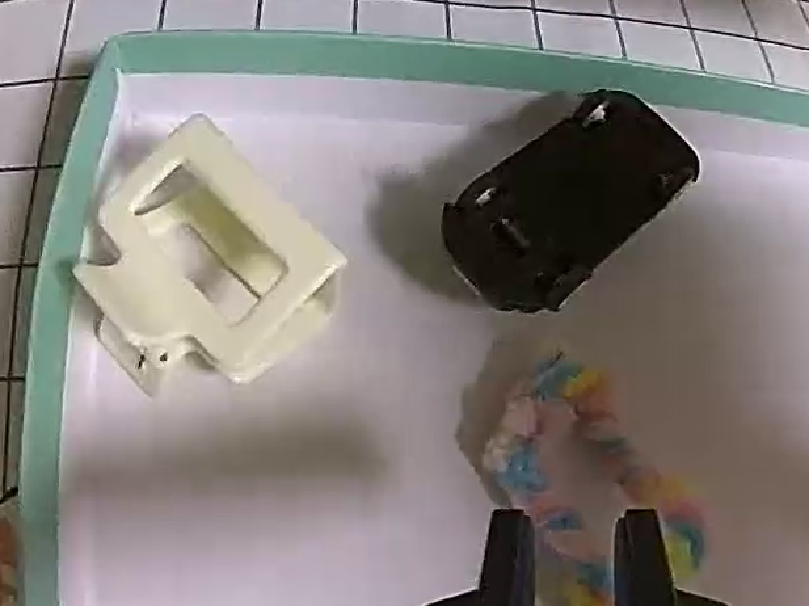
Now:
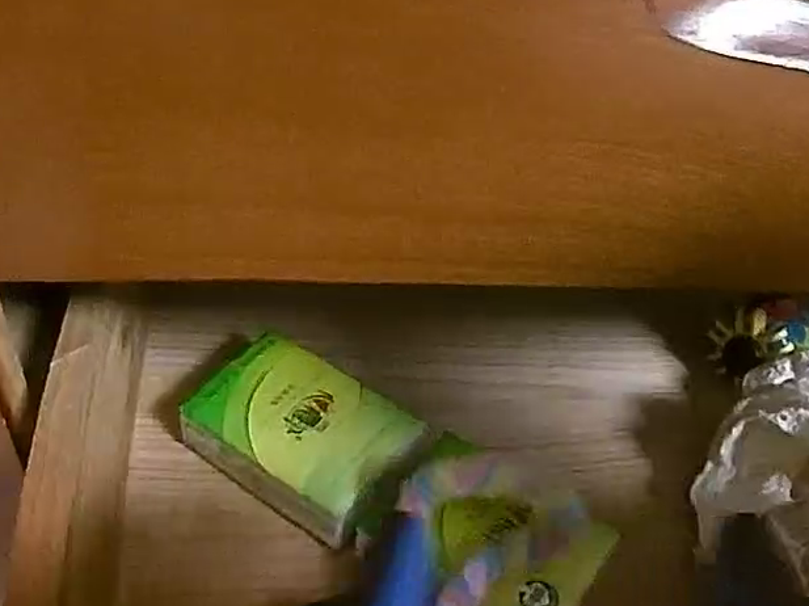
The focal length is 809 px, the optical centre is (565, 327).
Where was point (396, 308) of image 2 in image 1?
out of view
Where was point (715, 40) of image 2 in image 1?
out of view
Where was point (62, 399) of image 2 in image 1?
out of view
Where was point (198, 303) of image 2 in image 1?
out of view
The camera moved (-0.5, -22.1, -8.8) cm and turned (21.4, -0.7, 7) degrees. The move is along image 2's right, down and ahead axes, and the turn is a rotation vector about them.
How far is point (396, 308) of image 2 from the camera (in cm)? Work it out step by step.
Same point in image 1: out of view, so can't triangulate
Depth ≈ 30.4 cm
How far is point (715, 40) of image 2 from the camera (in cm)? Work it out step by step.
Same point in image 1: out of view, so can't triangulate
Depth ≈ 14.8 cm
